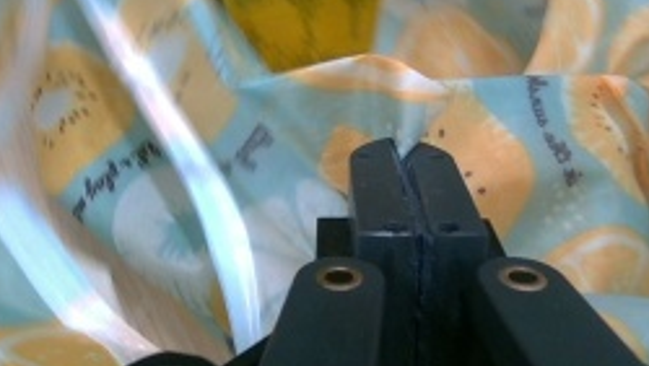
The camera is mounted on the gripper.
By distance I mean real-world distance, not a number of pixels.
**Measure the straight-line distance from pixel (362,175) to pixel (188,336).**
9.1cm

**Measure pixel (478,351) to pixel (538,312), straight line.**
1.4cm

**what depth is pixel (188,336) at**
16.3cm

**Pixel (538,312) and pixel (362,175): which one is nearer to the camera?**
Pixel (538,312)

